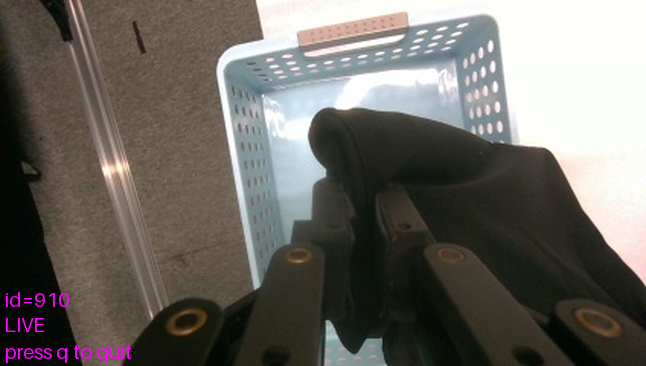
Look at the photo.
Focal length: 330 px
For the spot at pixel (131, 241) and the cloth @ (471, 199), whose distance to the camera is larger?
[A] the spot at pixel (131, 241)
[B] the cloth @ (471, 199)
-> [A]
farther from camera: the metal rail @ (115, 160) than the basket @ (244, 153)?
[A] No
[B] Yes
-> [B]
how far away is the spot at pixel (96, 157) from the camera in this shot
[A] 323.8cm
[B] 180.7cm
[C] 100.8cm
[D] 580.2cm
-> [C]
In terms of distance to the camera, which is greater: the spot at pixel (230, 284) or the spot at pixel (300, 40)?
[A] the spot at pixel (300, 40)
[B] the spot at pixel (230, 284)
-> [B]
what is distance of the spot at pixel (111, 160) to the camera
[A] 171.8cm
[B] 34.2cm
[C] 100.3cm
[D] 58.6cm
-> [C]
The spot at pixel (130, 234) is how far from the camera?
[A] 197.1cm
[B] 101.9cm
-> [B]
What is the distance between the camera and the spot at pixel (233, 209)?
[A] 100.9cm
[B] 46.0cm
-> [A]
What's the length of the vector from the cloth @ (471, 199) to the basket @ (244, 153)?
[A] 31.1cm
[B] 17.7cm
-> [B]
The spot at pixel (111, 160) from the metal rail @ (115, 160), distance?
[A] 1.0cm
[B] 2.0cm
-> [A]
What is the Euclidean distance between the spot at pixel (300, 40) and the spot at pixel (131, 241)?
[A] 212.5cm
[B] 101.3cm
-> [B]
